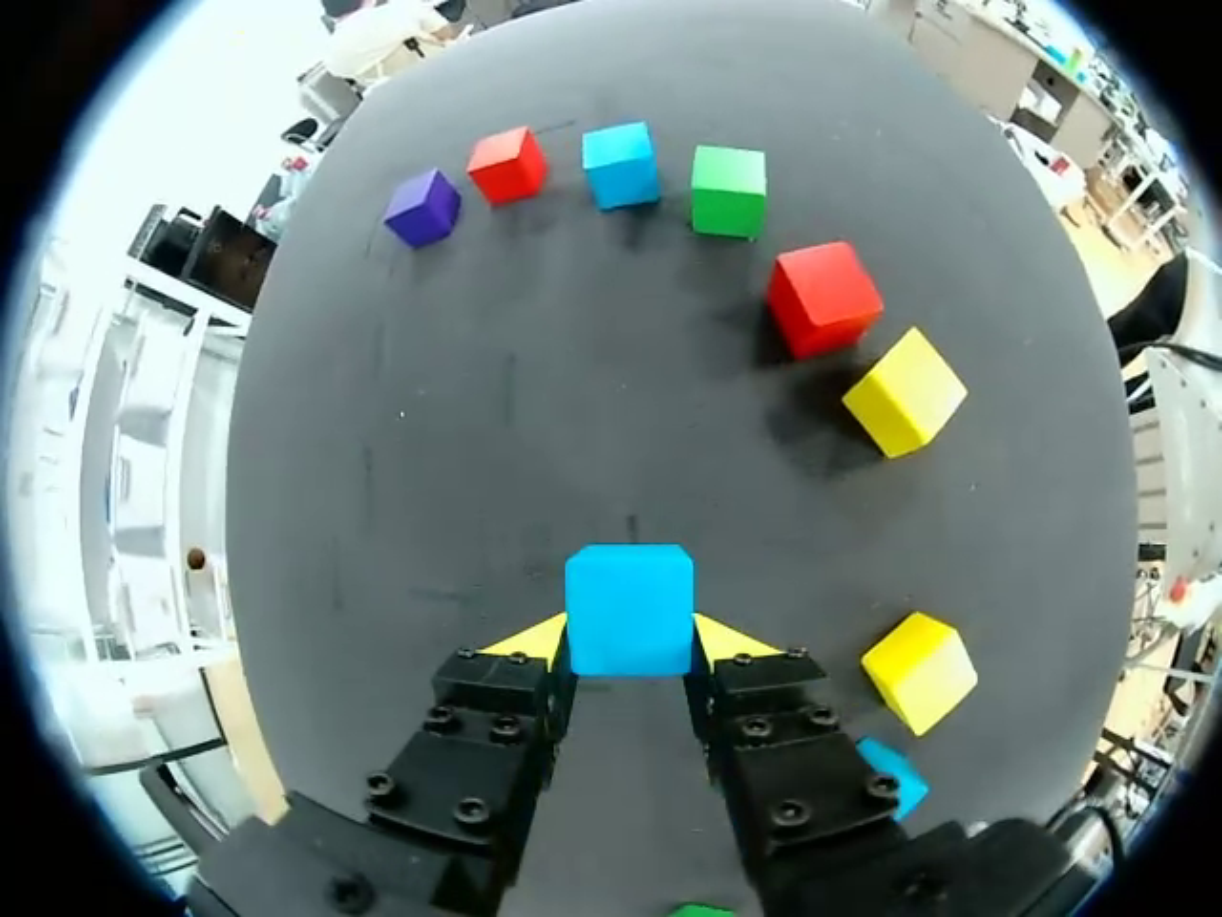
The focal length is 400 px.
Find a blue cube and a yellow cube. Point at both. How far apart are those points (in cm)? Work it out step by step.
Blue cube: at (631, 593), depth ≈ 9.3 cm
Yellow cube: at (905, 400), depth ≈ 10.5 cm
Offset across the image ≈ 10.2 cm
Depth offset = 10.5 − 9.3 = 1.2 cm
Straight-line distance = √(offset across the image² + depth offset²) = √(10.2² + 1.2²) = 10.3 cm
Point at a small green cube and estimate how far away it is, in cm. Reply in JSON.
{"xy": [728, 176], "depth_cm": 12.6}
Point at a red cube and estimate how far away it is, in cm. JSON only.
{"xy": [825, 300], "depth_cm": 11.4}
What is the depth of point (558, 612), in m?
0.149
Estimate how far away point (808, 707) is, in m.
0.065
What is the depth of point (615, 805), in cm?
13.4
